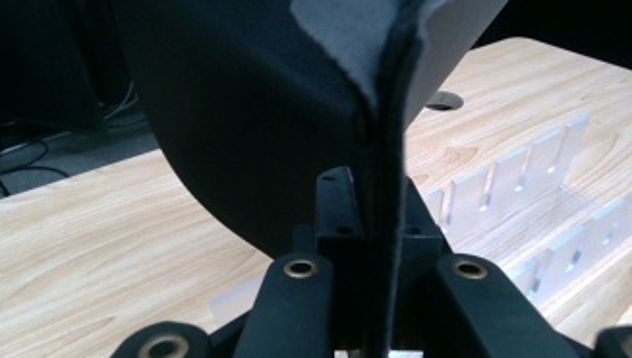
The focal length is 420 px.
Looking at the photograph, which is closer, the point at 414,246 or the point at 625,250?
the point at 414,246

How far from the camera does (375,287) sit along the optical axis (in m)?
0.070

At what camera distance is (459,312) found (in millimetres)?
62

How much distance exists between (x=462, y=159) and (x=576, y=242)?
166 mm

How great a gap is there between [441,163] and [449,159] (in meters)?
0.011

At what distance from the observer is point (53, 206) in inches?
13.51

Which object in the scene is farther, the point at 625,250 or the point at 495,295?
the point at 625,250

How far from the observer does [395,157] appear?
6.3 cm

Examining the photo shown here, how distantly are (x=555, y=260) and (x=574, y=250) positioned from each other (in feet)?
0.066

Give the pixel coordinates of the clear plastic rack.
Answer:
(528, 200)

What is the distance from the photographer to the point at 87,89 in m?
1.225

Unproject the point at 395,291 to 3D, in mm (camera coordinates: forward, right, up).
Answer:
(71, 14, -19)

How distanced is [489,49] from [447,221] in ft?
1.342

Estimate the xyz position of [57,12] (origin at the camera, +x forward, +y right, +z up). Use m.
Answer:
(1.096, -0.679, 0.436)

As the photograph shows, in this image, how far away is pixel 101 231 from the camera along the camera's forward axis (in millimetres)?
318

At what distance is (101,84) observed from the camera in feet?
5.002

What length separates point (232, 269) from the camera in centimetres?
28.5

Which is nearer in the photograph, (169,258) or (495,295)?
(495,295)
